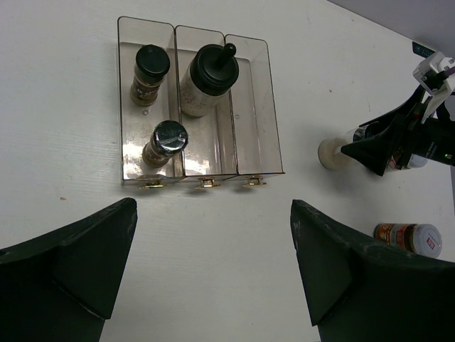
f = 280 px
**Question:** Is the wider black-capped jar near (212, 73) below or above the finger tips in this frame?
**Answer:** Above

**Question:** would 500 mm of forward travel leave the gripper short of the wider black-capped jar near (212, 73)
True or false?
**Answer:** False

